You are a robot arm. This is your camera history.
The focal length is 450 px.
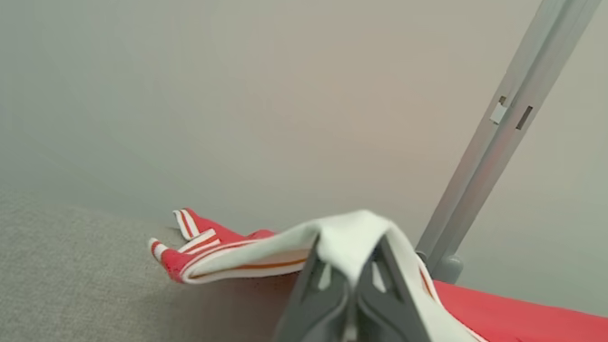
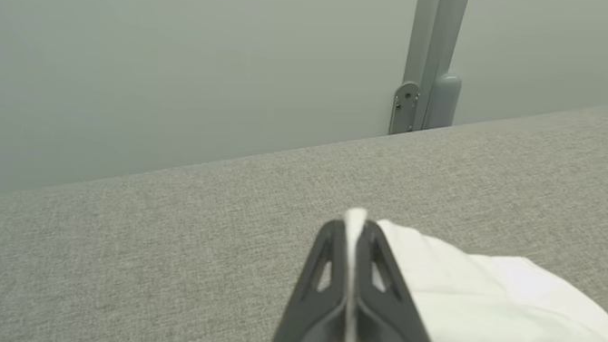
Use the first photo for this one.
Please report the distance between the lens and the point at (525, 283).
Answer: 28.5 inches.
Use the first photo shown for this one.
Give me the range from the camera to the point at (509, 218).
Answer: 26.5 inches.
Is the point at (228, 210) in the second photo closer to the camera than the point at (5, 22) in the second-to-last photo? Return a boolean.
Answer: True
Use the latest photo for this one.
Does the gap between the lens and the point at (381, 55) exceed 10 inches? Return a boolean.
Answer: True
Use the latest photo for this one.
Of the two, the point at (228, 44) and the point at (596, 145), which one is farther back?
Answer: The point at (228, 44).
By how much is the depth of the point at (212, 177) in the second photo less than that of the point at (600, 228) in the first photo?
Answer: 15.8 inches.
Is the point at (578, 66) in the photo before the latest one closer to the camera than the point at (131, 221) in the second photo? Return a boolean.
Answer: False
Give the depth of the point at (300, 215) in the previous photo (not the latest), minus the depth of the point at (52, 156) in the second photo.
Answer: 3.7 inches.
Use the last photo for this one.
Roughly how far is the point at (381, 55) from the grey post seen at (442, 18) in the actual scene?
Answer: 3.5 inches.
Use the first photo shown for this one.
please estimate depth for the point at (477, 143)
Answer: 24.3 inches.
